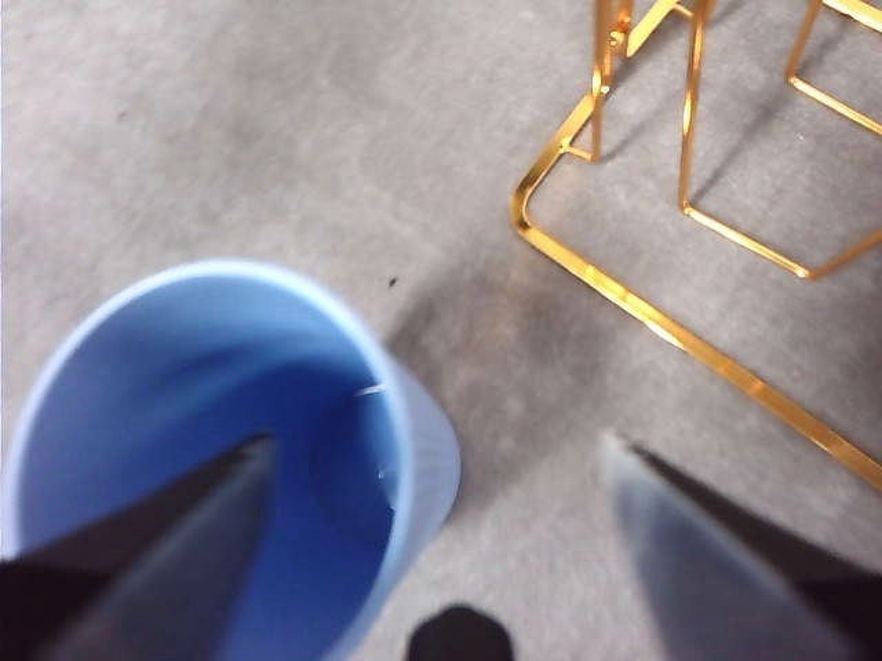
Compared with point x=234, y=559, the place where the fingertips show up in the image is higher.
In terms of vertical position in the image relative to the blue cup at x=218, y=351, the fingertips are further down.
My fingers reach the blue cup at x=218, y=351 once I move 0.055 m to the left, 0.014 m up and 0.021 m forward.
